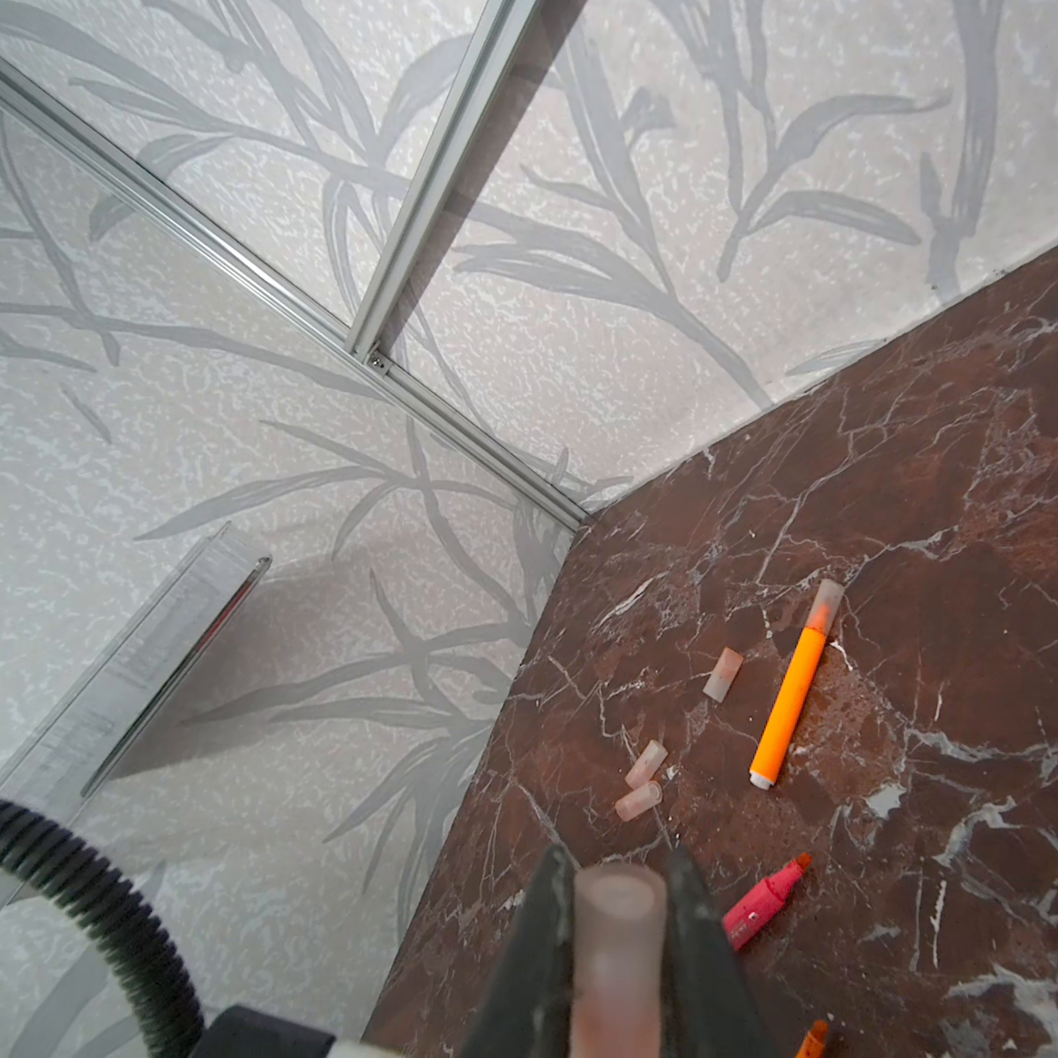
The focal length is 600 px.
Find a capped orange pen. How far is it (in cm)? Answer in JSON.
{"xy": [793, 697], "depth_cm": 37.6}
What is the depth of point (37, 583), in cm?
60.1
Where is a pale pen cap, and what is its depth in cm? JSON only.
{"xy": [614, 924], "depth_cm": 7.4}
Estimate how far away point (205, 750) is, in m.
0.64
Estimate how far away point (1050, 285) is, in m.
0.40
